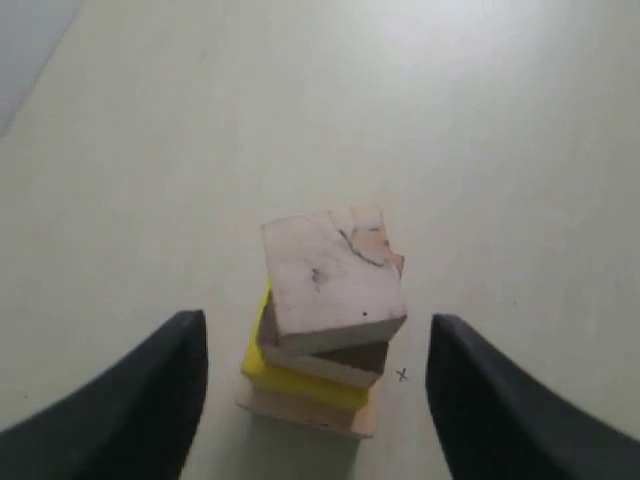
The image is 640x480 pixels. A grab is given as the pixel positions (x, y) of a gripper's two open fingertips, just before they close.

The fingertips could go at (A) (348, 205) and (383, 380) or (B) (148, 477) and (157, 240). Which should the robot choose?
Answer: A

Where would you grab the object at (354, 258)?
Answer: [[244, 322], [415, 292]]

